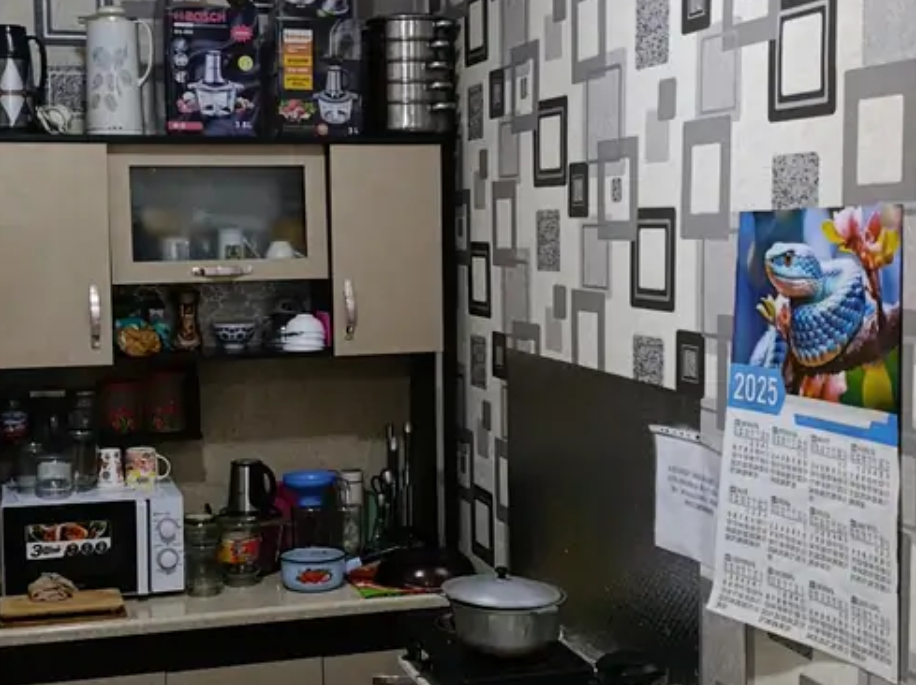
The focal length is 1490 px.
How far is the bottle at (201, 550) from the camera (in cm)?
377.7
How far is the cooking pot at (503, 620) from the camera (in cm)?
312.7
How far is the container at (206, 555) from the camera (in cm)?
377.7
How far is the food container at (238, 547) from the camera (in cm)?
389.5
